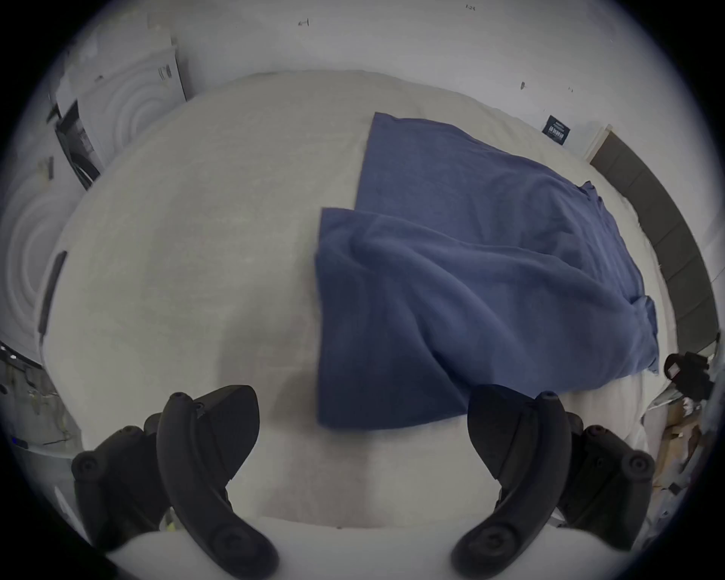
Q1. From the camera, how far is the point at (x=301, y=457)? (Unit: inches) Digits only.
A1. 3.4

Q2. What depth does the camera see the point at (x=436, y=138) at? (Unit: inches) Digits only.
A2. 9.0

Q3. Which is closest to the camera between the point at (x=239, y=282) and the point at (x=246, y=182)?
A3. point at (x=239, y=282)

